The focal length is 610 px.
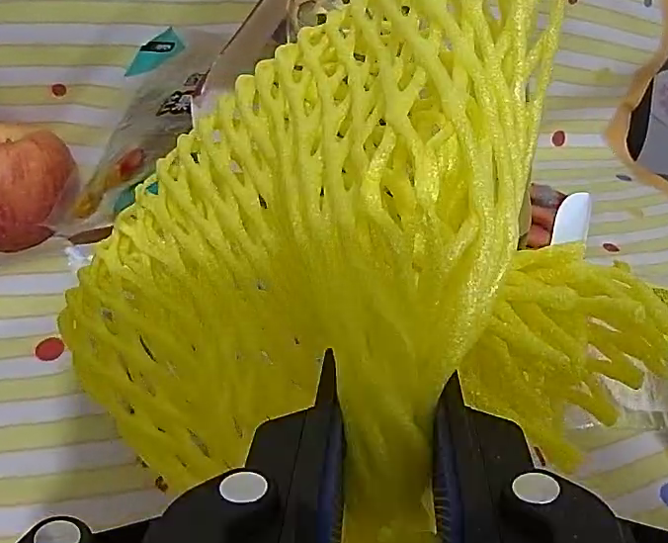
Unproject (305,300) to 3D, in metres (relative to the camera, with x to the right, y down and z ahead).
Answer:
(-0.006, 0.006, 0.127)

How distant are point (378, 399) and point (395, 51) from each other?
0.236 ft

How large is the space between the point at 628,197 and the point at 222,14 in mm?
349

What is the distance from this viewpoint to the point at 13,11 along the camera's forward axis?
28.6 cm

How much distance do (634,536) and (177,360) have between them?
0.376 feet

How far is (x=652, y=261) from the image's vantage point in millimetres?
391

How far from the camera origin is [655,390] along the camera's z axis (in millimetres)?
268

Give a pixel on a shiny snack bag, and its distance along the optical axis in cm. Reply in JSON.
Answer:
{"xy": [143, 130], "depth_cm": 30.5}

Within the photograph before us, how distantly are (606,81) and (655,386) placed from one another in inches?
12.07

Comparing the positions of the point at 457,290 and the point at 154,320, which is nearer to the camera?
the point at 457,290

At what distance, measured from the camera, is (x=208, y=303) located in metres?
0.148

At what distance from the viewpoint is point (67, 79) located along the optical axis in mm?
323

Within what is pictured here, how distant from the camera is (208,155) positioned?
158 mm

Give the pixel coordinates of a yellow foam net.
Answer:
(339,178)

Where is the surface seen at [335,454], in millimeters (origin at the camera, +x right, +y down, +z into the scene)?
(0, 28, 91)

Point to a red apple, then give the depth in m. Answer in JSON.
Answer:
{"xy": [10, 189], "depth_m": 0.290}

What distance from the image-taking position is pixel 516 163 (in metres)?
0.121

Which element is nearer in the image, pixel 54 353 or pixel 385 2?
pixel 385 2

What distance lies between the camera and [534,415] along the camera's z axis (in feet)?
0.447

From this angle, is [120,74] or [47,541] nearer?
[47,541]
